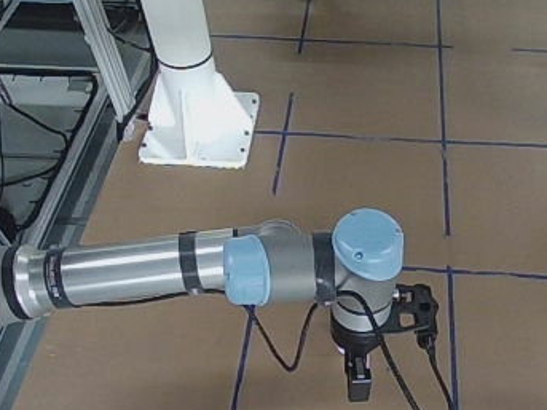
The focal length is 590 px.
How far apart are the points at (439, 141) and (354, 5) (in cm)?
66.2
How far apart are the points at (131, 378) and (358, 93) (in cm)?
94.6
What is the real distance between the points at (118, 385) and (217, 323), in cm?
21.4
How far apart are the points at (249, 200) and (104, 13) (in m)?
0.492
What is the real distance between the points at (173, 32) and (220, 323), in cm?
59.9
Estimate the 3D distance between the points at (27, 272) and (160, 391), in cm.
42.9
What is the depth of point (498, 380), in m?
1.098
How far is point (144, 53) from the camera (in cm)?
132.0
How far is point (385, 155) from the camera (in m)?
1.445
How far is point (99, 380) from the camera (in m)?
1.093
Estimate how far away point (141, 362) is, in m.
1.116
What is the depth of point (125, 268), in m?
0.726
